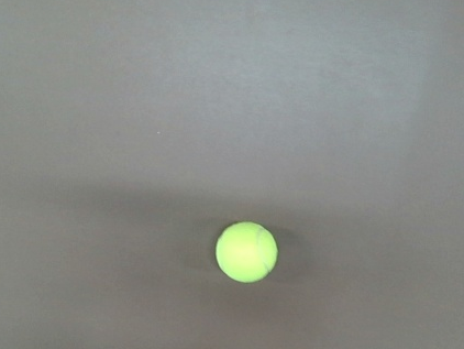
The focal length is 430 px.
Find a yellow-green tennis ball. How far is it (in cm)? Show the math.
Pixel: (246, 248)
Opposite edges: (225, 273), (268, 230)
Apparent span = sqrt((268 - 225)^2 + (273 - 230)^2) = 61 px
Actual span ≈ 6.4 cm
Distance = focal length * actual span / apparent span = 430 * 6.4 / 61 = 45.1 cm
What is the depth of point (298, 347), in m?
0.514
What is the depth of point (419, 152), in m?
0.446
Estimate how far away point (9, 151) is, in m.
0.482
